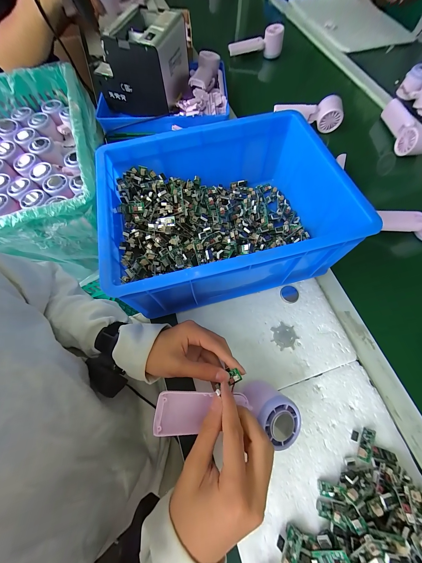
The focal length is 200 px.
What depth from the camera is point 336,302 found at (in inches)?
13.62

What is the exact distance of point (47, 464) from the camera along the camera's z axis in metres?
0.18

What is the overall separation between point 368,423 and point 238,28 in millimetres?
1713

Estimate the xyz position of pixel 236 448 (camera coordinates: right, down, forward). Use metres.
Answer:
(0.023, 0.152, 0.181)

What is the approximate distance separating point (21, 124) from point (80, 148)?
27.8cm

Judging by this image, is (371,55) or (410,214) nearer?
(410,214)

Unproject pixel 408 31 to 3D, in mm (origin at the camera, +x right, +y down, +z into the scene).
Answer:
(859, -1088, 864)

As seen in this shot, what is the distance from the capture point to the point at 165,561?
0.16 meters

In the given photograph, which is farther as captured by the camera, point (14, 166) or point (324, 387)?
point (14, 166)

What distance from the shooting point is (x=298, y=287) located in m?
0.35

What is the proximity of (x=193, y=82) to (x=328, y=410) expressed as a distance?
0.70m

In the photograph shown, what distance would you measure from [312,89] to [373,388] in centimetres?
107.1

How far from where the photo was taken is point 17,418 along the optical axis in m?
0.17

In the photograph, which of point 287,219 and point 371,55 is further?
point 371,55

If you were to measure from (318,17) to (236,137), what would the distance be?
977 mm

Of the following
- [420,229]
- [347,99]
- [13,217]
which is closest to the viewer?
[13,217]

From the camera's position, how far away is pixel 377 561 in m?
0.20

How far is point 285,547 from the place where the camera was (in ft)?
0.75

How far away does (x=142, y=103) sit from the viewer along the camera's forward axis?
477mm

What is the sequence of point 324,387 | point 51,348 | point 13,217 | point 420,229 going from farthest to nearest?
point 420,229 > point 13,217 > point 324,387 > point 51,348

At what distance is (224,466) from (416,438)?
11.76 inches

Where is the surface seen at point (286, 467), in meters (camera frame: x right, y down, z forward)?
(0.099, 0.244, 0.259)

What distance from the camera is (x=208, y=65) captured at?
48.5 centimetres
